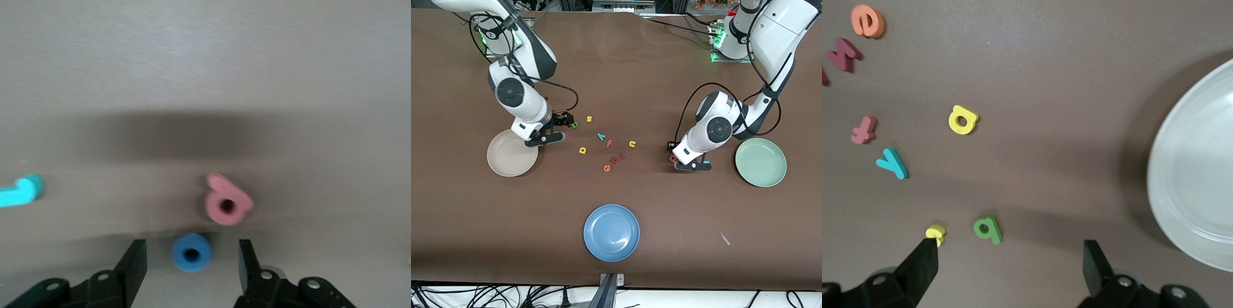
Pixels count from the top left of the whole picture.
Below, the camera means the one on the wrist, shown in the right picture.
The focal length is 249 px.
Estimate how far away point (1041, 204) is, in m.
0.258
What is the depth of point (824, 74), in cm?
24.7
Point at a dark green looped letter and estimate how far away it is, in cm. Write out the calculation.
Location: (988, 228)
Opposite edges: (976, 234), (999, 227)
Apparent span = sqrt((999 - 976)**2 + (234 - 227)**2) = 24 px
Actual span ~ 2.6 cm
Depth = focal length * actual span / apparent span = 249 * 2.6 / 24 = 27.0 cm
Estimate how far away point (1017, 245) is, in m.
0.275
